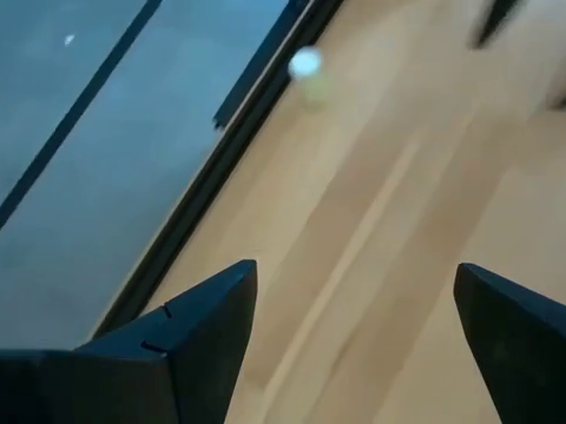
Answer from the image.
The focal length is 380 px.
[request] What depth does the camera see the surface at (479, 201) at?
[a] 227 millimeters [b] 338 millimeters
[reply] [b] 338 millimeters
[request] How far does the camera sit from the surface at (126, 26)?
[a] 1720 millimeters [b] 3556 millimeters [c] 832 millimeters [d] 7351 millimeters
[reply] [a] 1720 millimeters
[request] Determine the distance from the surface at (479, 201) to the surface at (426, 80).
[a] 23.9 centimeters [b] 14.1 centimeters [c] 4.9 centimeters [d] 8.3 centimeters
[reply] [b] 14.1 centimeters
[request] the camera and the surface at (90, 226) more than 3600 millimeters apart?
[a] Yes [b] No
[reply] [b] No
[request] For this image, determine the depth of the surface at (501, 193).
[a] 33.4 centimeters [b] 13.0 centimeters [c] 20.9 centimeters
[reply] [a] 33.4 centimeters
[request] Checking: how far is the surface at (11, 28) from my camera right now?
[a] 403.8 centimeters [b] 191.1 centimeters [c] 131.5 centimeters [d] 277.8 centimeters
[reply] [b] 191.1 centimeters
